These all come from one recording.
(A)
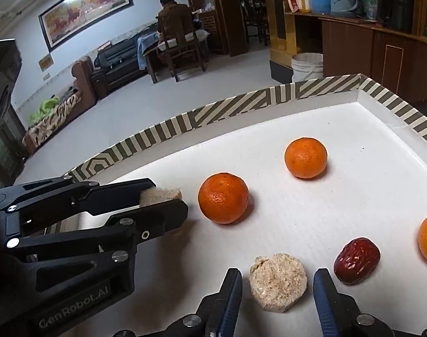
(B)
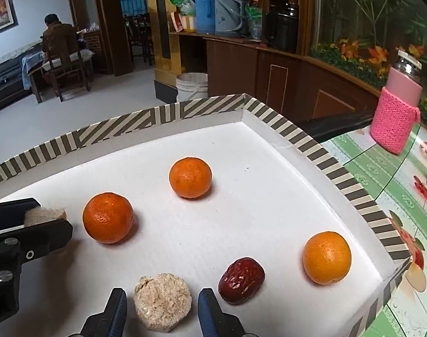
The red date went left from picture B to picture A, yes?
no

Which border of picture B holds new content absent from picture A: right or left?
right

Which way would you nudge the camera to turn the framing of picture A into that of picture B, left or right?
right

